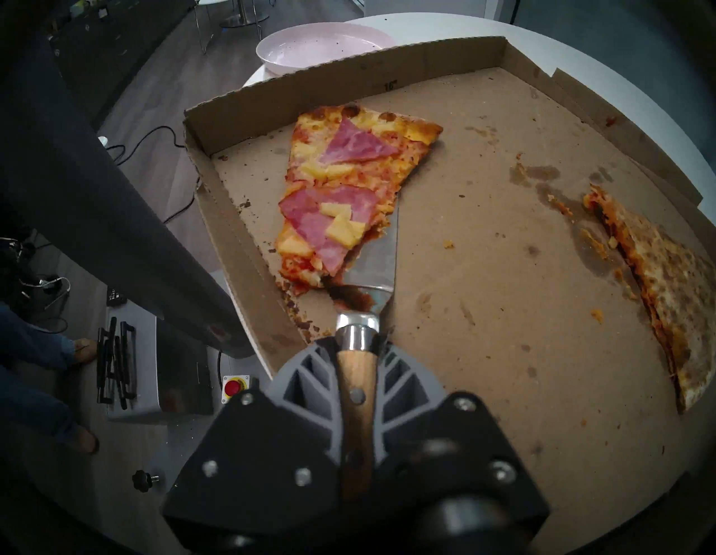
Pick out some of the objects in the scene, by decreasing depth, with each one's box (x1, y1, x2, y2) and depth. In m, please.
- white chair: [194, 0, 268, 54], 2.498 m
- red emergency stop button: [224, 380, 243, 397], 0.675 m
- pink plate: [256, 22, 396, 75], 0.347 m
- pizza slice: [275, 104, 442, 294], 0.190 m
- cardboard pizza box: [184, 37, 716, 553], 0.171 m

